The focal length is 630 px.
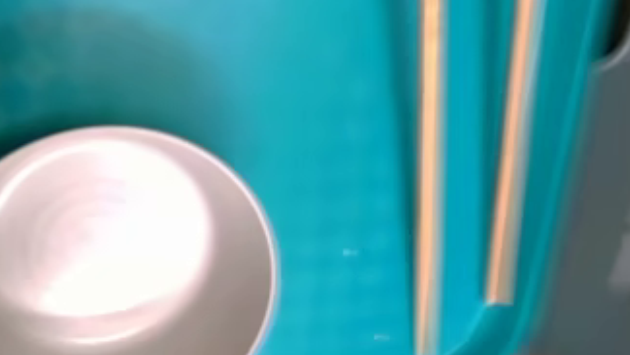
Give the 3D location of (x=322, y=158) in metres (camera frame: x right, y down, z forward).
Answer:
(0.002, -0.008, 0.278)

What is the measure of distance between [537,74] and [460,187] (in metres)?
0.062

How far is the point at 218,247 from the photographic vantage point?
10.09 inches

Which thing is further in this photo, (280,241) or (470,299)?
(470,299)

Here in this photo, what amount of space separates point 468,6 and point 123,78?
0.498 ft

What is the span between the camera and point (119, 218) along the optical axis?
243 mm

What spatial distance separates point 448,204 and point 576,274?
71mm

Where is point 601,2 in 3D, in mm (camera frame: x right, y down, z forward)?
(124, -77, 300)

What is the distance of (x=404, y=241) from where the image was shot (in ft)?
1.019

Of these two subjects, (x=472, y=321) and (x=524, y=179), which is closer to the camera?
(x=524, y=179)

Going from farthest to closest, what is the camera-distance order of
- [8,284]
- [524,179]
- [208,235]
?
[524,179] → [208,235] → [8,284]

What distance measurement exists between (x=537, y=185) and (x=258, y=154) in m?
0.143

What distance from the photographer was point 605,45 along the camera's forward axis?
304mm

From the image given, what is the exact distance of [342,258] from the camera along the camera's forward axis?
0.299 m

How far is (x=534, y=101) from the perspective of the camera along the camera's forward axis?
0.314 metres

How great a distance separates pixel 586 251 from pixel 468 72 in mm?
103

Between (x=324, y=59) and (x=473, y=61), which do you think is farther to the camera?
(x=473, y=61)

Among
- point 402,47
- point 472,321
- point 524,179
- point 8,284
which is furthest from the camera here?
point 472,321

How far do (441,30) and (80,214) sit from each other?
17.1cm

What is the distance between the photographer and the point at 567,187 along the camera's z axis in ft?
1.063

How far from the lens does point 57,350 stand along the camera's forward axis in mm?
240

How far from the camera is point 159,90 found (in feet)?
0.786

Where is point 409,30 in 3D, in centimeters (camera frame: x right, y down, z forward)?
(3.9, -6.2, 27.7)
